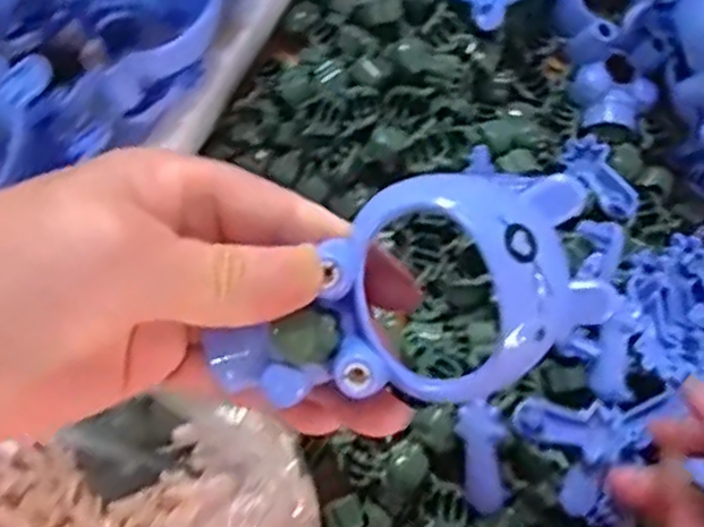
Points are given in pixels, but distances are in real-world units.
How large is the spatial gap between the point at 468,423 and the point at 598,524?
61mm

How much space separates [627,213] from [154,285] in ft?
0.713

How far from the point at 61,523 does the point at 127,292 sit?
139mm

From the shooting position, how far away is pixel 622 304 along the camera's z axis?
0.315 m

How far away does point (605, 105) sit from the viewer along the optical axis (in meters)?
0.354

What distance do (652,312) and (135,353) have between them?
205mm

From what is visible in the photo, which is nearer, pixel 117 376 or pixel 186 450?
pixel 117 376

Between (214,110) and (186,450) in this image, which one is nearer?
(186,450)

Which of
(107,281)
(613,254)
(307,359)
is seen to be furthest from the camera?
(613,254)

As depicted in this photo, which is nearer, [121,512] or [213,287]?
[213,287]

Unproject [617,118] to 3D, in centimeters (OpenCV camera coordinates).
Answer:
(11.6, -6.4, 35.5)

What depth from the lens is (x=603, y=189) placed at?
13.34 inches

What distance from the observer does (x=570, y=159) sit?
34.7cm

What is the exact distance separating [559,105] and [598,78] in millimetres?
20

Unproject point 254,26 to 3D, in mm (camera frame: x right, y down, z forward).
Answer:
(-41, -100, 333)

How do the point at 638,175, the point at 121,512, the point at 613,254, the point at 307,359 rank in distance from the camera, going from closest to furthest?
the point at 307,359, the point at 121,512, the point at 613,254, the point at 638,175

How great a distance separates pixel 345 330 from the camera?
209 millimetres

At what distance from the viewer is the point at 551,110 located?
14.15 inches

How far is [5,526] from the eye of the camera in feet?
0.906

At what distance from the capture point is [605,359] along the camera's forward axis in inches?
12.06

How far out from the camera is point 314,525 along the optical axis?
29.0 centimetres

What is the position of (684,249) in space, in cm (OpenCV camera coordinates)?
(13.5, -0.6, 33.2)

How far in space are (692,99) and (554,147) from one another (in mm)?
58
